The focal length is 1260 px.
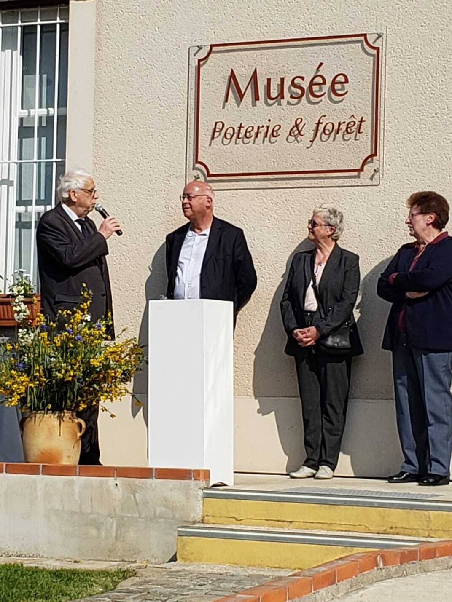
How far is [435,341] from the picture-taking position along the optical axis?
24.4 ft

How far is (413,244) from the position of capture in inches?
311

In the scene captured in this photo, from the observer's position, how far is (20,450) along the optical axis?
8.74 metres

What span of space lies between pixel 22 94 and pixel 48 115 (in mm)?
281

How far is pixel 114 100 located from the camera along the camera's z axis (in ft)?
29.5

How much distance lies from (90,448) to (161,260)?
1.46m

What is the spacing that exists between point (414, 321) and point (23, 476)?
2.47 m

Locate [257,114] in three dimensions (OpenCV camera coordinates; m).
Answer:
(0.21, -1.27, 8.61)

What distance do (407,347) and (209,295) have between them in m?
1.36

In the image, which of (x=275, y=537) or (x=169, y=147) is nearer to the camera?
(x=275, y=537)

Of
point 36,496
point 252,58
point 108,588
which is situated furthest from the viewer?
point 252,58

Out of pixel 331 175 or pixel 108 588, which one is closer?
pixel 108 588

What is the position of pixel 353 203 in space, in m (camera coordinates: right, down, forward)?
(0.84, -0.65, 8.35)

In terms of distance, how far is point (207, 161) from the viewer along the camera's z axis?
28.6 ft

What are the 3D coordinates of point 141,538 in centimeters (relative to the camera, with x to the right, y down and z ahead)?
(-47, 132, 706)

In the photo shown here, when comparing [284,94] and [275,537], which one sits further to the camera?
[284,94]

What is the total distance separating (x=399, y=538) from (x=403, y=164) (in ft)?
9.09

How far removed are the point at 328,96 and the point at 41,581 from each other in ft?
12.7

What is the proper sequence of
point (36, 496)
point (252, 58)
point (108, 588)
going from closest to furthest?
point (108, 588) → point (36, 496) → point (252, 58)

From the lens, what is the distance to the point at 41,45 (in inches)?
367

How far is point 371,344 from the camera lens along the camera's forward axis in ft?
27.1

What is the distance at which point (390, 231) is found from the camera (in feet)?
27.1

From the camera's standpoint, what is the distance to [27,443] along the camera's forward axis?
7.50 m
